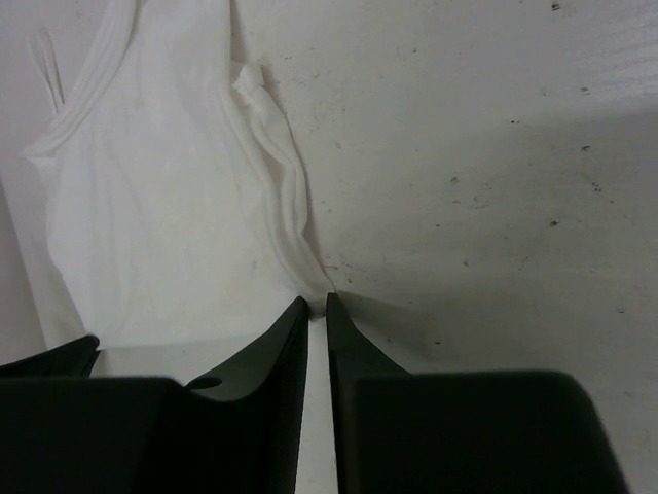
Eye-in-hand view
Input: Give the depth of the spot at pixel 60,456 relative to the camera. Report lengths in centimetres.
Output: Close to 3 centimetres.
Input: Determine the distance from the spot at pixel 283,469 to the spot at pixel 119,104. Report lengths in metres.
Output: roughly 0.24 metres
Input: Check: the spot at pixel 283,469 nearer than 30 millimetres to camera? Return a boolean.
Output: False
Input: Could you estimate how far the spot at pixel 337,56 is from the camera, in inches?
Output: The spot at pixel 337,56 sits about 5 inches away.
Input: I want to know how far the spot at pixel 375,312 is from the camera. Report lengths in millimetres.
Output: Roughly 139 millimetres from the viewpoint.
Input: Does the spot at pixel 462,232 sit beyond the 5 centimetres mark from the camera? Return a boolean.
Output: True
